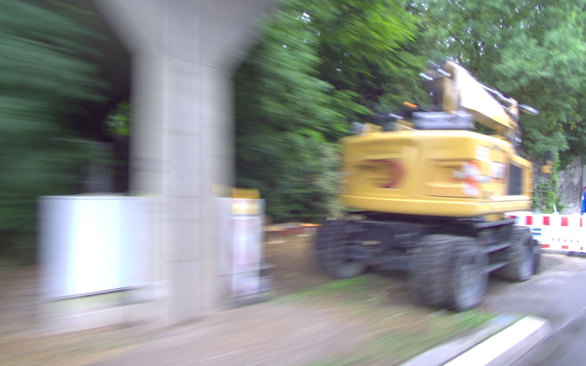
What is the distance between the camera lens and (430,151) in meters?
5.47

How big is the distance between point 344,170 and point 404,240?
1.92m

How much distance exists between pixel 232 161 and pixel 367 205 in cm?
398

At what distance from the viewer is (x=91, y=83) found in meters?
3.94

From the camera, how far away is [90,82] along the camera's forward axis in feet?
13.1

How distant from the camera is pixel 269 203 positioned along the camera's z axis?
10.2 metres

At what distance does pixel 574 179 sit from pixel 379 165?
2469cm

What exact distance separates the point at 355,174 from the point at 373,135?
725 millimetres

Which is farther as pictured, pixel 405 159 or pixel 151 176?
pixel 405 159

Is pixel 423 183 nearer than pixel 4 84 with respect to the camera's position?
No

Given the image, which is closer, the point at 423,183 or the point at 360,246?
the point at 423,183

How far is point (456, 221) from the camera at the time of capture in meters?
5.80

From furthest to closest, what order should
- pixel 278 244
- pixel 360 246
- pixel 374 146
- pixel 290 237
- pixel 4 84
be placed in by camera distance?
pixel 290 237
pixel 278 244
pixel 360 246
pixel 374 146
pixel 4 84

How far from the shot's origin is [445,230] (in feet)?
20.7

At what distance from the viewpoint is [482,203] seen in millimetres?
5497

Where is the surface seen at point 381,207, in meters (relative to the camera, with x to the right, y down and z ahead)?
(1.40, 0.37, 5.86)

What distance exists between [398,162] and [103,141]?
573 centimetres

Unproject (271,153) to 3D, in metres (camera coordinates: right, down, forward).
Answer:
(-0.49, -0.63, 8.37)

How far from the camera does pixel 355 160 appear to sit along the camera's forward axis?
6.38 m

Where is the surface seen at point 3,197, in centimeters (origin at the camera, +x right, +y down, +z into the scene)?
(-385, 18, 492)

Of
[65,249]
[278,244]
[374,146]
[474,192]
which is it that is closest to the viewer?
[65,249]

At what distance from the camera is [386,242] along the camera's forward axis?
5.94m

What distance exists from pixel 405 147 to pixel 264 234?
421 centimetres
